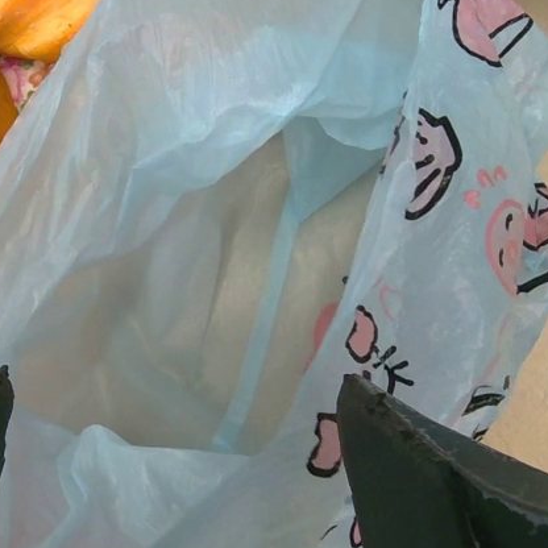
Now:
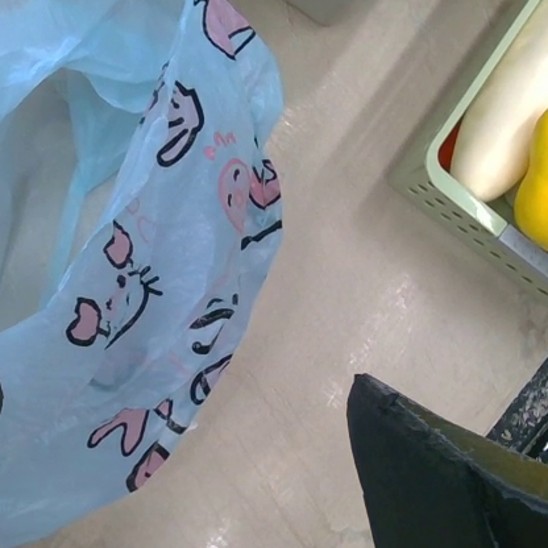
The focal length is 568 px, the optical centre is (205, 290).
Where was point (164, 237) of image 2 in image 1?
[413, 311]
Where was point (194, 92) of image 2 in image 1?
[446, 121]
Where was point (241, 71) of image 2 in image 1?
[510, 79]
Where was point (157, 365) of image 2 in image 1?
hidden
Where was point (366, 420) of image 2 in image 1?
on the gripper
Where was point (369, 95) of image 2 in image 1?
out of view
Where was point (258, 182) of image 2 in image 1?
[531, 218]
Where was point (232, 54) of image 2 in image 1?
[496, 60]
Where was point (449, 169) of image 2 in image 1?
out of view
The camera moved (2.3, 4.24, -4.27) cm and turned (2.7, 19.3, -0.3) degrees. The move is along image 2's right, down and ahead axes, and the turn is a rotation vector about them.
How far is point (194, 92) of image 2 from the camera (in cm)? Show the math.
Match in image 1: (446, 121)
Lens distortion: small
Without the rotation = (446, 121) rotated by (-2.7, -19.3, 0.3) degrees = (241, 162)
Shift in y = 162 - 92 = 70 px
Pixels from centre = 162 - 290 = -128 px
Depth = (focal length × move down - pixels from centre × move ahead) / shift = (568 × 4.24 - (-128) × (-4.27)) / 70 = (2408.32 - 546.56) / 70 = 1861.76 / 70 = 26.6 cm
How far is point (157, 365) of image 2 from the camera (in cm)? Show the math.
Match in image 1: hidden, so can't triangulate
Depth ≈ 26.4 cm
